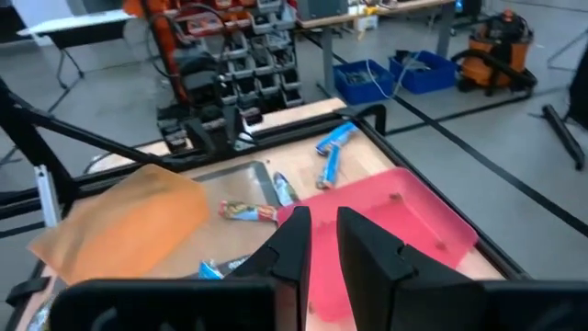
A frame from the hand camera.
Q: What's the range from the camera to the surface at (x=8, y=97), in mm? Just the number.
A: 538
Q: Can you tell how far the surface at (x=537, y=268) is from the camera, in mm? Just the number.
A: 1309
Q: How far back from the lens is the surface at (x=208, y=19), in mm? Just the number.
A: 2048
Q: closer to camera: the surface at (x=127, y=301) or the surface at (x=34, y=116)?
A: surface at (x=127, y=301)
Q: Looking from the camera, how much further away is the surface at (x=165, y=49) than the surface at (x=264, y=222), in mm? Just the number.
A: 1765
